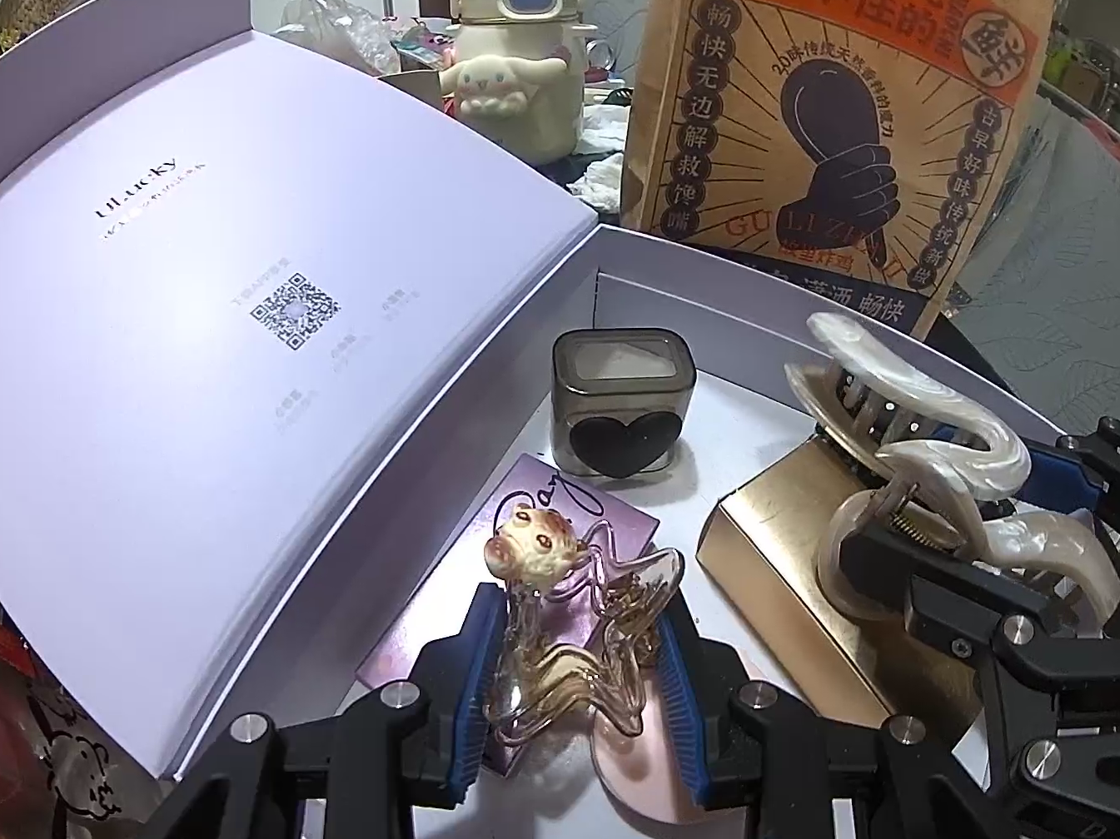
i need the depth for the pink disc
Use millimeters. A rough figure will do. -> 108 mm
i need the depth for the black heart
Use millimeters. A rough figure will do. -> 161 mm
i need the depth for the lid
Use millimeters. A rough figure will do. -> 101 mm
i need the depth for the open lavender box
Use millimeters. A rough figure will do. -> 184 mm
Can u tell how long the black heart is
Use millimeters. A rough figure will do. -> 32 mm
